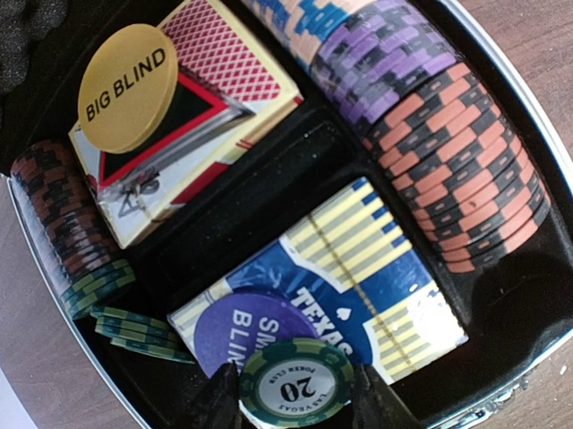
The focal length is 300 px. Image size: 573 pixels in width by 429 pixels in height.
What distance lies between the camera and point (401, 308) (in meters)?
0.087

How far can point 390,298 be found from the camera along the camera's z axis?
0.087 m

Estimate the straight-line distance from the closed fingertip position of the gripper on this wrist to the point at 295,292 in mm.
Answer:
31

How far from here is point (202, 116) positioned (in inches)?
3.26

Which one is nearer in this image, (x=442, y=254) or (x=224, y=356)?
(x=442, y=254)

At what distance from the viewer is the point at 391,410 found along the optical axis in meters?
0.063

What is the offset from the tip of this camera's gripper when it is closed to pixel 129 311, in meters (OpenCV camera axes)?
(-0.069, -0.017, 0.015)

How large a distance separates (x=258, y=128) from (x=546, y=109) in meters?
0.117

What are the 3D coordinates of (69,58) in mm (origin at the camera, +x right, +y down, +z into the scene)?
(-94, -69, 89)

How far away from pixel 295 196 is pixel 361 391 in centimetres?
7.1

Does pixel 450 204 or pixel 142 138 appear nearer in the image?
pixel 450 204

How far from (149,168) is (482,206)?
0.101 m

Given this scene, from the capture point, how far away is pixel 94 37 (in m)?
0.086

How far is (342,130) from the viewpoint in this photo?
96 millimetres

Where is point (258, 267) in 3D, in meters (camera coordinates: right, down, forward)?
(-0.012, 0.014, 0.096)

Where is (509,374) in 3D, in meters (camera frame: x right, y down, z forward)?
(0.066, 0.047, 0.068)

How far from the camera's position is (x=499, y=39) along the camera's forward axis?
0.292ft

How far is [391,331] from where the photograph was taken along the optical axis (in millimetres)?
88

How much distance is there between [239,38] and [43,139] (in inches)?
4.12

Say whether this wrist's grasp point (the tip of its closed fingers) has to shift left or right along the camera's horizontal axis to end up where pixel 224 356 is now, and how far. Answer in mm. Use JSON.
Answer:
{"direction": "left", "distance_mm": 26}

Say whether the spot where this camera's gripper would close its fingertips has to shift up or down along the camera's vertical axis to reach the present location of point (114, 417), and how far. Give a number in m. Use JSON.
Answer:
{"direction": "down", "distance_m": 0.095}

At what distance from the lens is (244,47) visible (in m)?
0.087

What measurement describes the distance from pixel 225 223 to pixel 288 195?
29mm

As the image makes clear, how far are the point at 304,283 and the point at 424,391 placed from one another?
5.6 cm
